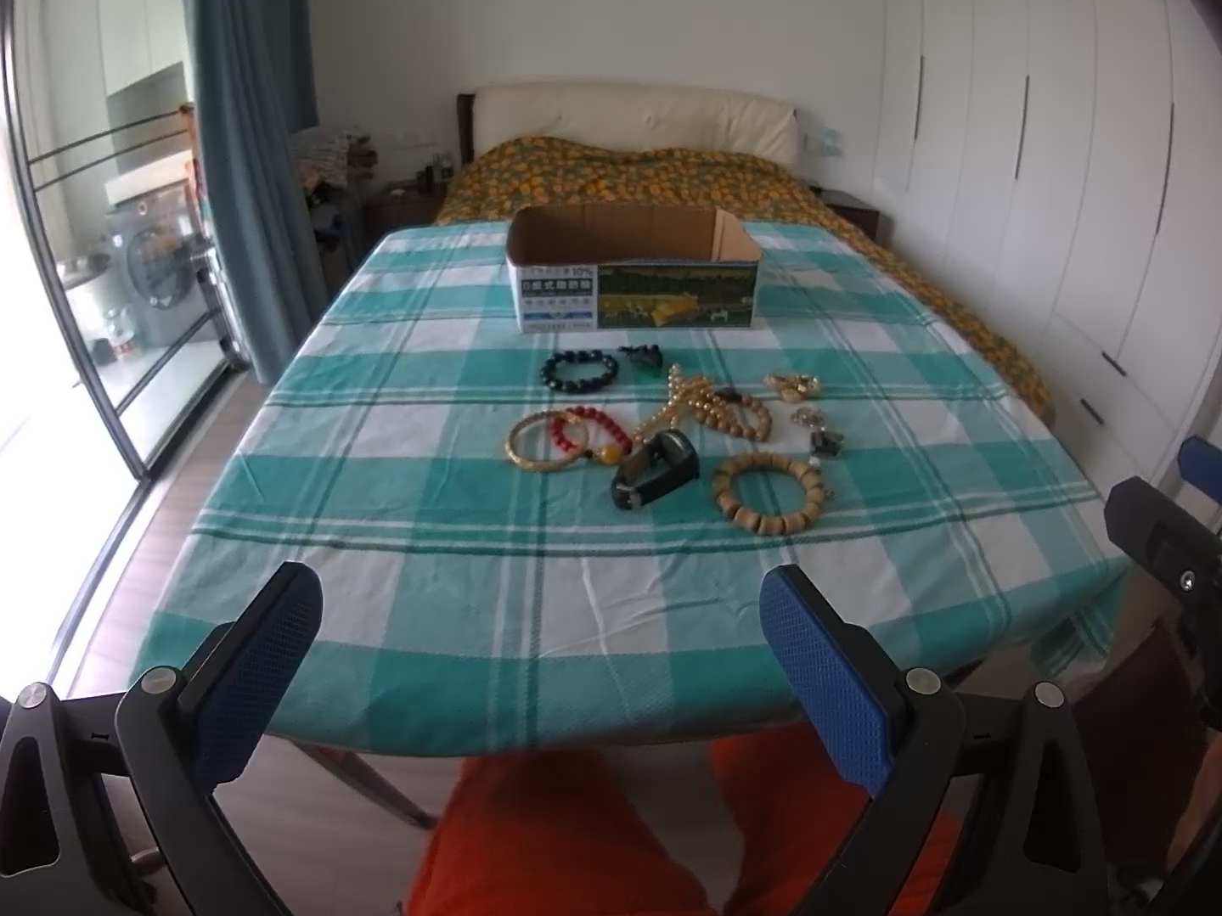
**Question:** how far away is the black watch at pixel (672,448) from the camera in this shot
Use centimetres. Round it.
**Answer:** About 38 cm

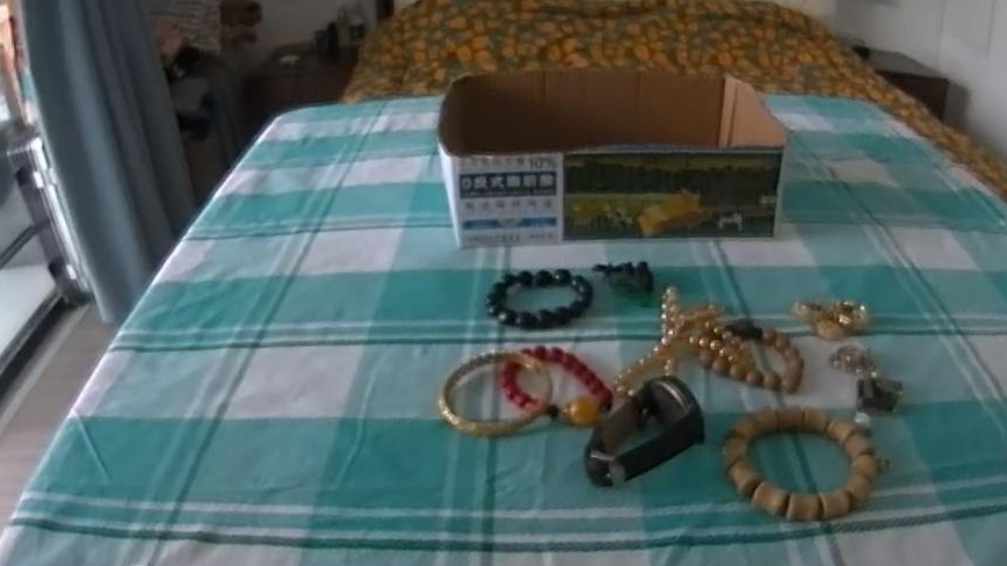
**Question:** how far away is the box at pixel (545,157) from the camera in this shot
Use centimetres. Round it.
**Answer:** About 53 cm

